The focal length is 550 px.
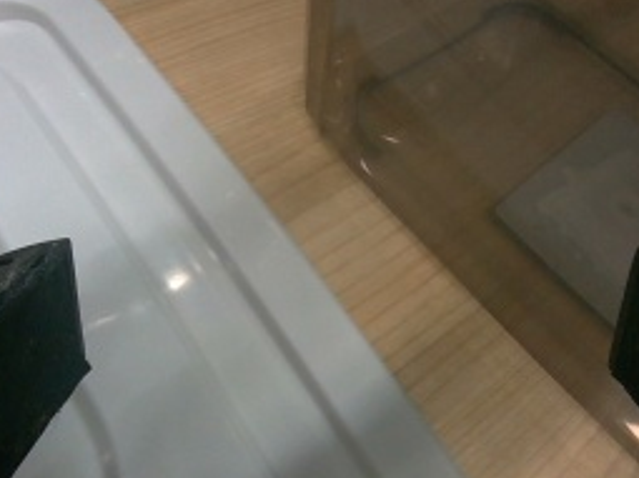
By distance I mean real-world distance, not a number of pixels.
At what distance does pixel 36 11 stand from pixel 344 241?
129mm

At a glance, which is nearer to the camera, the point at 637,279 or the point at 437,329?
the point at 637,279

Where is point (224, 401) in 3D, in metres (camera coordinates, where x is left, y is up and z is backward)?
(0.023, -0.040, -0.132)

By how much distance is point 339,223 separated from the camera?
159 mm

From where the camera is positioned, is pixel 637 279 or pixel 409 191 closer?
pixel 637 279

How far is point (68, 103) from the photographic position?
164mm

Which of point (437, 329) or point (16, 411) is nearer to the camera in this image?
point (16, 411)

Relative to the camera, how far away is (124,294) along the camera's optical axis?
140mm

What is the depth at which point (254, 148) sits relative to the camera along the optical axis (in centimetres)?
16.7

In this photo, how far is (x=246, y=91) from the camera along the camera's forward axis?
17.6 centimetres

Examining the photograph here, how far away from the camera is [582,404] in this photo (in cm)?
14.6

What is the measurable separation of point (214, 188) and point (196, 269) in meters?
0.026

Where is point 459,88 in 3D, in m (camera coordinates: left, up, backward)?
(-0.049, 0.052, -0.192)

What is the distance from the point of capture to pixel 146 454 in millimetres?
123

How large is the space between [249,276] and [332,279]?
0.075ft

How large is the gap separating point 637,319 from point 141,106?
0.466 feet

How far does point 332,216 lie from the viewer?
160mm
